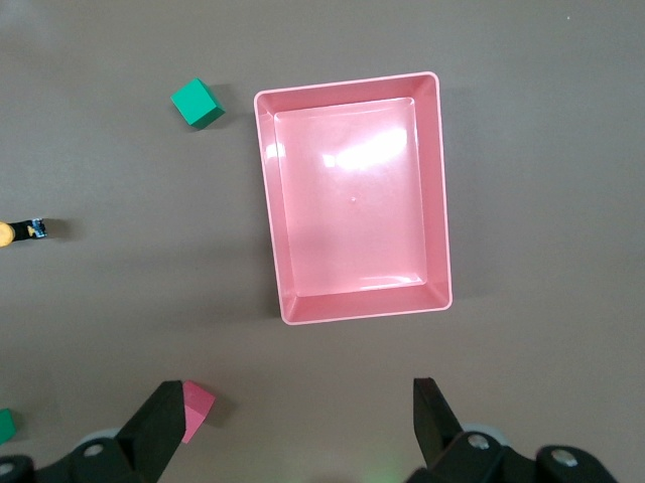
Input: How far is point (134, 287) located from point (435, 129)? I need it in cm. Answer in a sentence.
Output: The distance of point (134, 287) from point (435, 129) is about 53.6 centimeters.
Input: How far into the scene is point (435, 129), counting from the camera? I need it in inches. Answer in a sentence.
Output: The depth of point (435, 129) is 20.5 inches.
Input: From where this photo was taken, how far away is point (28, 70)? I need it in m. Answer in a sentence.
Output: The estimated depth of point (28, 70) from the camera is 0.598 meters.
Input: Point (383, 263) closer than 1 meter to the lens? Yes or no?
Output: Yes.
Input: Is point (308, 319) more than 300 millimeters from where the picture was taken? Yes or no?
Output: Yes.
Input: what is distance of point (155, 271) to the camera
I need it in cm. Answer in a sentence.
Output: Point (155, 271) has a depth from the camera of 64.6 centimeters.
